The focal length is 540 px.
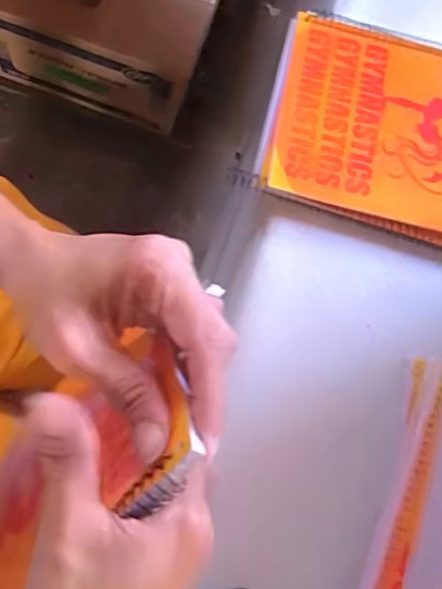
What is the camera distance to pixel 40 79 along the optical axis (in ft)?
3.281

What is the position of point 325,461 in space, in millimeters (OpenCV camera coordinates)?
(68, 114, 419)

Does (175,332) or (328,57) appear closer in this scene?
(175,332)

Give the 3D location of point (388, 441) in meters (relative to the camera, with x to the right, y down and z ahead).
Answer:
(0.111, 0.097, 0.417)

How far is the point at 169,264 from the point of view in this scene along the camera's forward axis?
0.684 ft

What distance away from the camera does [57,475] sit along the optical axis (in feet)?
0.619

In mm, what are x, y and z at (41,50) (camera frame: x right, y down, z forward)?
(-323, -443, 873)

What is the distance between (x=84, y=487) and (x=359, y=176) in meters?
0.310

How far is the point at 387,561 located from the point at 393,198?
24.5 centimetres

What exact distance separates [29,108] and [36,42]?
26.0 cm

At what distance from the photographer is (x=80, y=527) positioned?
0.194 meters

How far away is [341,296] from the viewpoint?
0.426 metres

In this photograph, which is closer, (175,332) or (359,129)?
(175,332)

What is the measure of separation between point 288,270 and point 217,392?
0.762ft

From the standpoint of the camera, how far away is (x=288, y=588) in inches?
15.51

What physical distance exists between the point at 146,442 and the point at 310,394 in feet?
0.785

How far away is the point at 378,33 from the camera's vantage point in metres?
0.424

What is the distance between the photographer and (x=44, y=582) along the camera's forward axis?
0.191 metres

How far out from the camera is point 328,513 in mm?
410

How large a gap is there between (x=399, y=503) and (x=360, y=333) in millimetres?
113
